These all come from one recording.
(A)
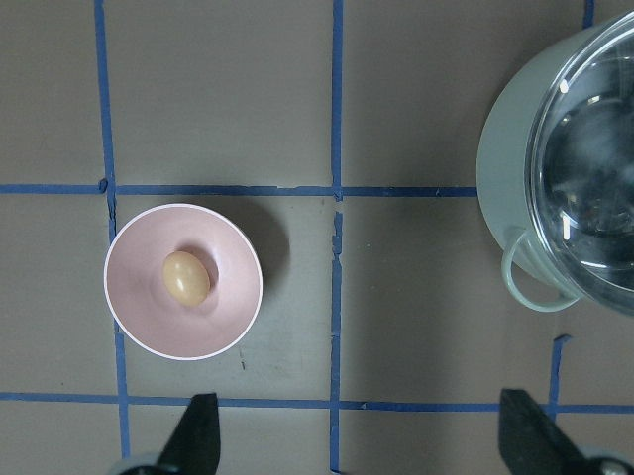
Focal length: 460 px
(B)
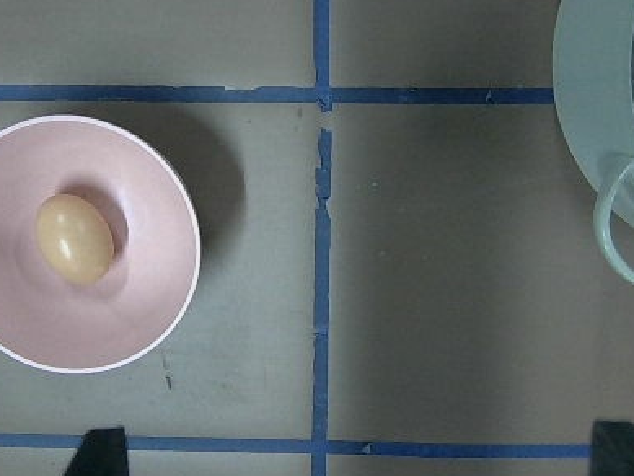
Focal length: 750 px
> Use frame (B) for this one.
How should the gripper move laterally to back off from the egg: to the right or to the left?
Right
